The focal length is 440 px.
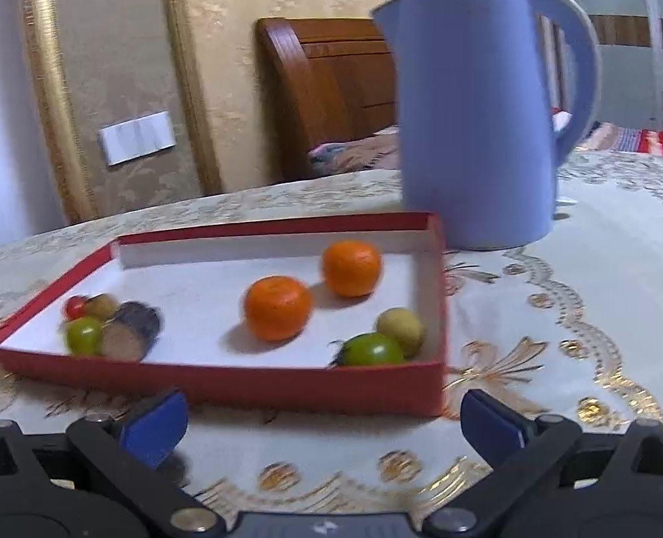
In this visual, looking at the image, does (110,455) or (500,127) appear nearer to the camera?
(110,455)

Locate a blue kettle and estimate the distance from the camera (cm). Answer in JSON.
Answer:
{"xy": [479, 117], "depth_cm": 33.2}

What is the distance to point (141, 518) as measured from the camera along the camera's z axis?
57 millimetres

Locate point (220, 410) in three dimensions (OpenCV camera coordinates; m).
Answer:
(-0.061, 0.077, 0.228)

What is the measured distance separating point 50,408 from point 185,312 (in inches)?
5.12

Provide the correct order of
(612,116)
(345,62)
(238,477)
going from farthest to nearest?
(612,116), (345,62), (238,477)

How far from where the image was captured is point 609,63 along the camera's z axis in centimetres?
266.8

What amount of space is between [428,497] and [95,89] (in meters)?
1.04

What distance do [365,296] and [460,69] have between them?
0.652ft

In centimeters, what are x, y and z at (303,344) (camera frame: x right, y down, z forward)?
(-1.7, 4.7, 27.2)

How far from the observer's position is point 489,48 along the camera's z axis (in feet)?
1.01

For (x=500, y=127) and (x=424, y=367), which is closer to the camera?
(x=424, y=367)

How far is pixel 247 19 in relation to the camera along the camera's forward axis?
1.13 meters

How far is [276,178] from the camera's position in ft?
4.36

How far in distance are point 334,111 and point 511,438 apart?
1.29 m

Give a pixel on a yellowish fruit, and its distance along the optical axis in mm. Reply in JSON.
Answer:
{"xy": [400, 329], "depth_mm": 238}

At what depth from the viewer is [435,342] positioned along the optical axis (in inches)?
9.74

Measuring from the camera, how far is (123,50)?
2.884ft

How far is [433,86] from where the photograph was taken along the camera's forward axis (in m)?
0.34
